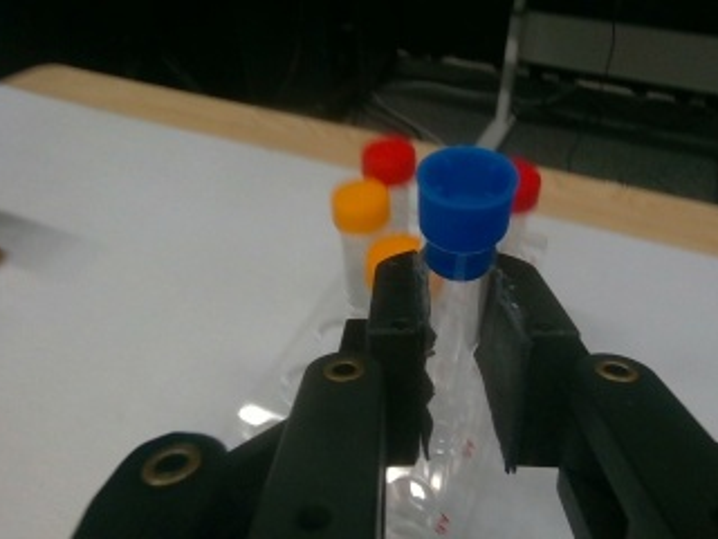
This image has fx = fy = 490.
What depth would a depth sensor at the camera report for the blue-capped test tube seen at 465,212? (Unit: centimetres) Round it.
7
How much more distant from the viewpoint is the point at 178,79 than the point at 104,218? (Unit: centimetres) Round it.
118
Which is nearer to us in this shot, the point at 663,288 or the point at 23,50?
point at 663,288
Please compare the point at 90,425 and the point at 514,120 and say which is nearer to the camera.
point at 90,425
